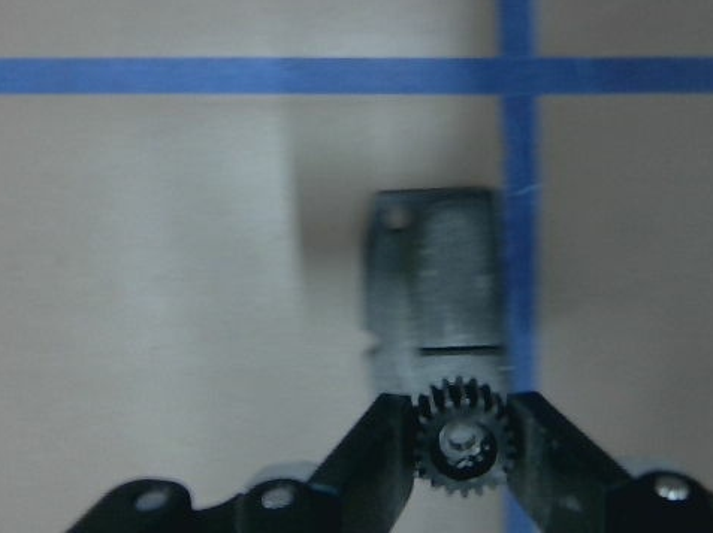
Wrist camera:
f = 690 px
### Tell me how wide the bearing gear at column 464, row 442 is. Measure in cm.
1.9 cm

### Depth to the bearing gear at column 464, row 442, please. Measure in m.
0.138 m

